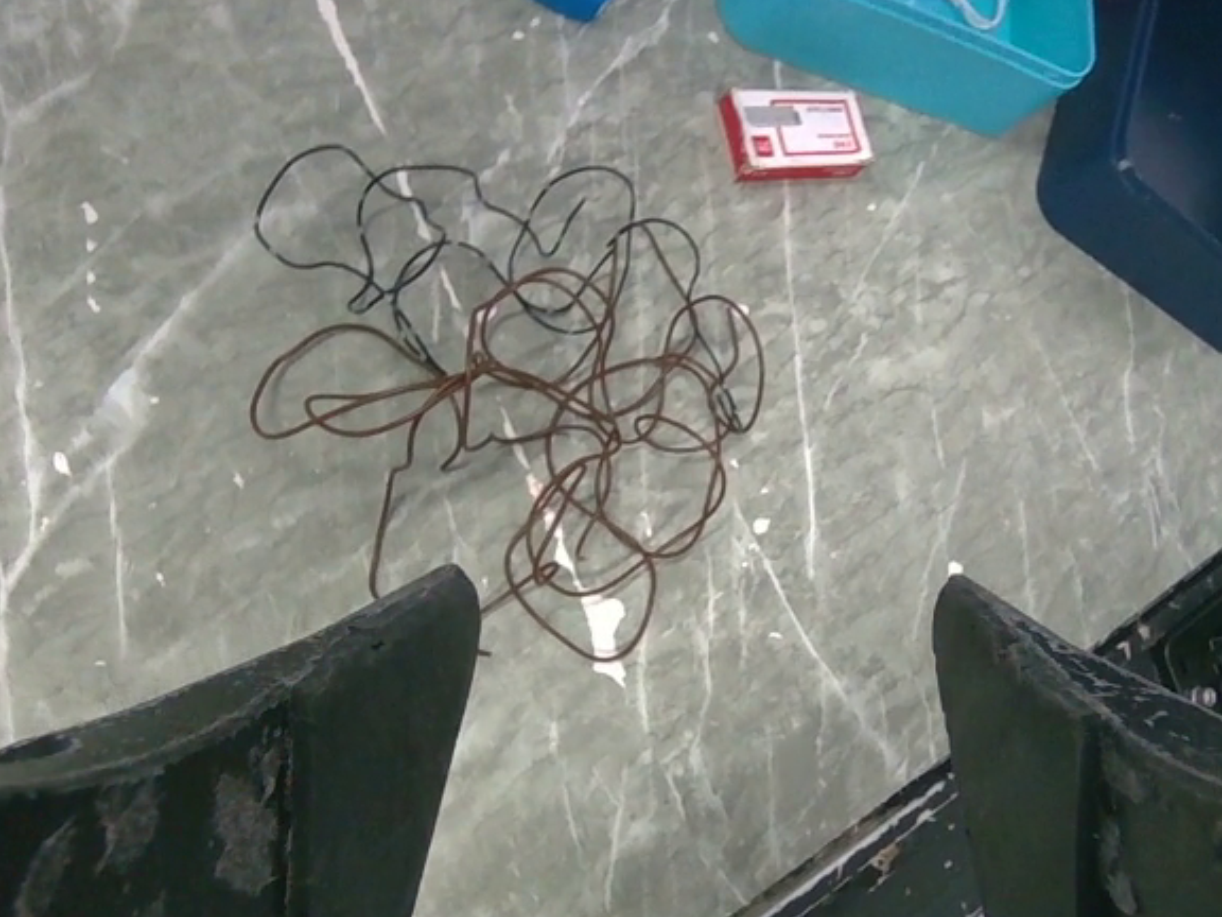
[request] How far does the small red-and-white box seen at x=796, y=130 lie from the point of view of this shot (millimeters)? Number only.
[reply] 416
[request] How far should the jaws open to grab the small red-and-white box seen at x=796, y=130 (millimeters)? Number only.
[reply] 41
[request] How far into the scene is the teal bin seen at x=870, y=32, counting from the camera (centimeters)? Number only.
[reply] 41.6
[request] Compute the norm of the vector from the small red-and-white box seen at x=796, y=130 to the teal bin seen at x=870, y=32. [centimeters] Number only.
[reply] 5.6
